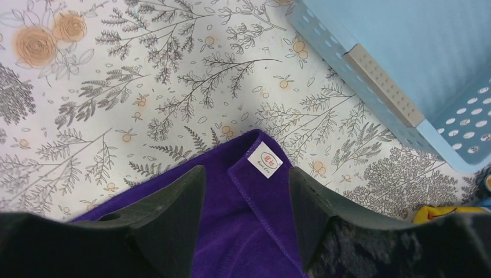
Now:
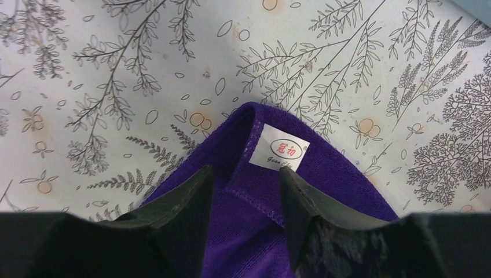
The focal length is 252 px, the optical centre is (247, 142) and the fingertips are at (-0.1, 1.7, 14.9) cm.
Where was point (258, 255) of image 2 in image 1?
[230, 225]
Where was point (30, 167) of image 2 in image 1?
[125, 124]
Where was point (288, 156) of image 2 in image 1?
[269, 165]
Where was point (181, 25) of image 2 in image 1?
[236, 80]
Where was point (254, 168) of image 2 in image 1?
[248, 164]
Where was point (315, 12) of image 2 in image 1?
[305, 96]
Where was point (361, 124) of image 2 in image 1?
[315, 163]
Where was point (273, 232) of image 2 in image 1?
[246, 213]
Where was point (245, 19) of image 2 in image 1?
[268, 88]
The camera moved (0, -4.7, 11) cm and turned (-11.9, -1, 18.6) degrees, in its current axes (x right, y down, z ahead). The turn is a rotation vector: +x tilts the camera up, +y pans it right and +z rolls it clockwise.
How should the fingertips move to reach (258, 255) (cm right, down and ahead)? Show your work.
Match in image 1: (230, 225)
Lens distortion: small
Without the rotation = (230, 225) rotated by (11.9, 1, -18.6) degrees = (253, 171)
Parallax in y = 171 - 255 = -84 px
Pixels from centre = 171 - 142 = 29 px
Depth = (focal length * move down - pixels from centre * move ahead) / parallax = (252 * (-4.7) - 29 * 11) / (-84) = (-1184.4 - 319) / (-84) = -1503.4 / (-84) = 17.9 cm
Right of the camera = (x - centre x) * depth / focal length = (258 - 247) * 17.9 / 252 = 0.8 cm
Down from the camera = (y - centre y) * depth / focal length = (255 - 142) * 17.9 / 252 = 8.0 cm
From the fingertips = (right, down, depth) - fingertips = (0.8, 8.0, 17.9) - (-0.1, 1.7, 14.9) = (0.9, 6.3, 3.0) cm
Is that point where the fingertips would close? no
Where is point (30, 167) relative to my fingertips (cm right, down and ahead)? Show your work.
Match in image 1: (125, 124)
Lens distortion: small
Without the rotation = (125, 124) rotated by (11.9, 1, -18.6) degrees = (120, 112)
Parallax in x = 120 - 30 = 90 px
Pixels from centre = 120 - 247 = -127 px
Depth = (focal length * move right - pixels from centre * move ahead) / parallax = (252 * 0 - (-127) * 11) / 90 = (0 - (-1397)) / 90 = 1397 / 90 = 15.5 cm
Right of the camera: about -13.5 cm
Down from the camera: about 1.6 cm
From the fingertips = (right, down, depth) - fingertips = (-13.5, 1.6, 15.5) - (-0.1, 1.7, 14.9) = (-13.4, -0.1, 0.6) cm
Is that point where the fingertips would close? no
